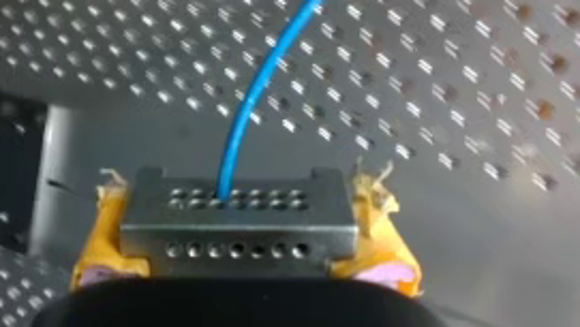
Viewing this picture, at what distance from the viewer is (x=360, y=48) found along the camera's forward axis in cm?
31.3

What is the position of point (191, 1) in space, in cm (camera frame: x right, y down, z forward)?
(-5.4, -8.9, 34.8)

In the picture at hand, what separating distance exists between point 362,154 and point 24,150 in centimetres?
22.0

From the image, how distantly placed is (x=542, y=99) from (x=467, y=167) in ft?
0.137

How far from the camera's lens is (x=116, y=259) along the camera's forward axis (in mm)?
116

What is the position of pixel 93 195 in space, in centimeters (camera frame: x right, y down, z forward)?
(-12.0, 2.0, 38.3)

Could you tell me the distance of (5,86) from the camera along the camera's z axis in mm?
406

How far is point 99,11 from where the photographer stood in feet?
1.223

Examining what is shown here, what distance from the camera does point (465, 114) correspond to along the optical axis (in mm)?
296

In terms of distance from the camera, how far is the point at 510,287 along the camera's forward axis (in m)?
0.292

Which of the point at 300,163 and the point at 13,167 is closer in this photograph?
the point at 300,163

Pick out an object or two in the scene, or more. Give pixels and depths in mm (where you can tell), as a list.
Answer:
- perforated table (533, 39): 284 mm
- grey perforated connector (255, 251): 118 mm
- blue cable (287, 39)

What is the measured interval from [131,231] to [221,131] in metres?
0.232

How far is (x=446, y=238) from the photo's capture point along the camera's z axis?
302mm

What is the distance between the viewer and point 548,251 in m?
0.286

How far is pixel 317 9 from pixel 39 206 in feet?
0.709

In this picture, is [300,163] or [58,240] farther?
[58,240]

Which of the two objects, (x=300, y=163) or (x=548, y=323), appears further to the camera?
(x=300, y=163)
